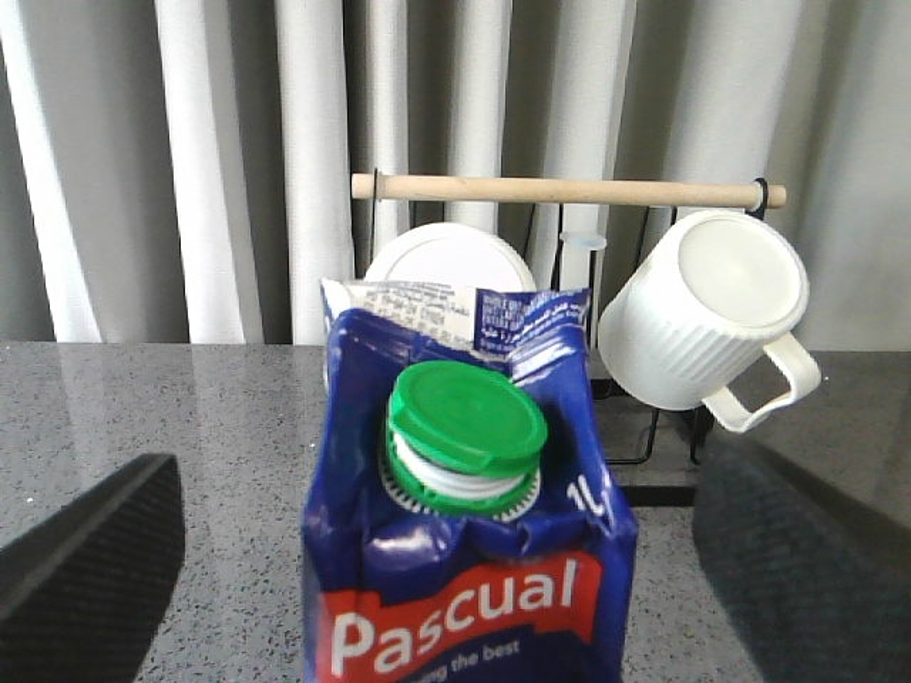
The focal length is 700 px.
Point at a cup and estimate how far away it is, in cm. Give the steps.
Pixel: (716, 298)
Edges: (642, 263), (804, 394)
Size in the image = √((804 − 642)² + (394 − 263)²) = 208 px
True size ≈ 9.9 cm
Distance = focal length × true size ÷ size in the image = 700 × 9.9 ÷ 208 = 33.3 cm
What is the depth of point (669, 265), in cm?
34.7
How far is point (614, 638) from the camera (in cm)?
13.0
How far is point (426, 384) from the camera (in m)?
0.136
